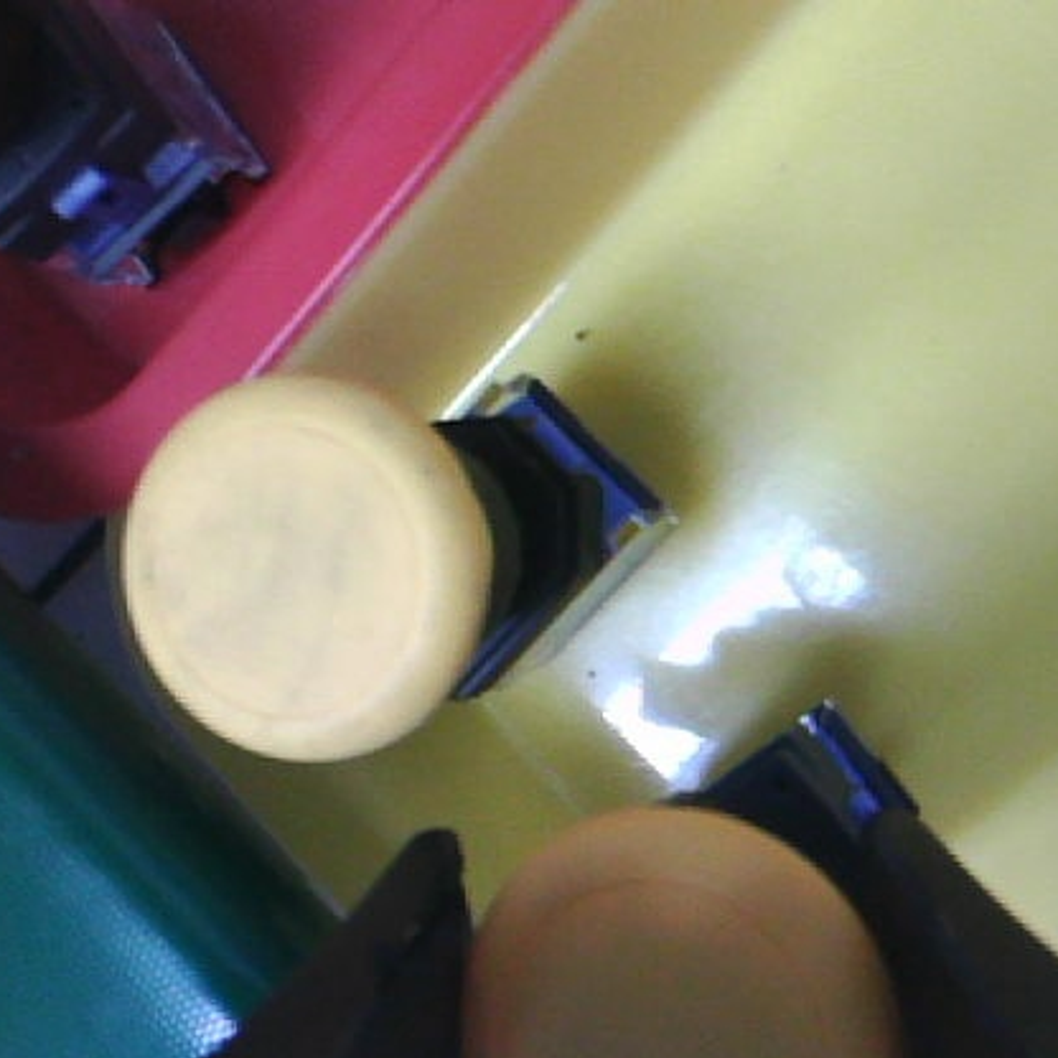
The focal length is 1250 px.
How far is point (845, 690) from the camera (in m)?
0.187
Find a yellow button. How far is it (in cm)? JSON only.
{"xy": [306, 540], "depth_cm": 12.1}
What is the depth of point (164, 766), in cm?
14.9
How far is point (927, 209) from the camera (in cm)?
17.9
